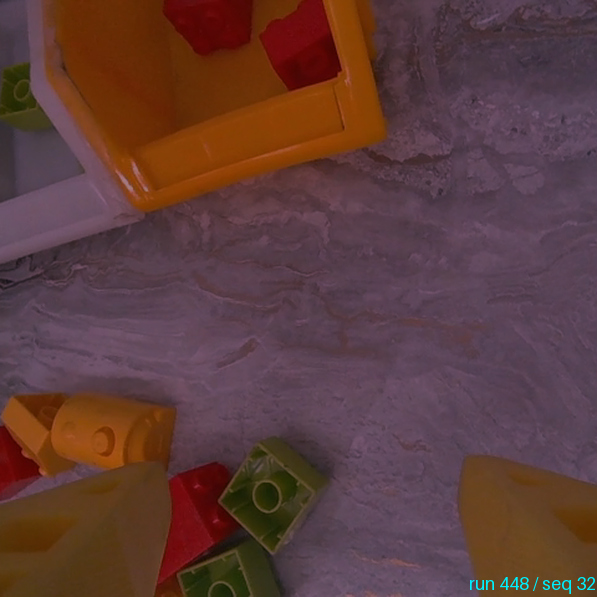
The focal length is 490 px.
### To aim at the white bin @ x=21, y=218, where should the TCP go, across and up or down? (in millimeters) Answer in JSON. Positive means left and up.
{"left_mm": 143, "up_mm": 6}

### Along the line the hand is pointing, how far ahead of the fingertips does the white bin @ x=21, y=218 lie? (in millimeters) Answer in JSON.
{"result_mm": 165}

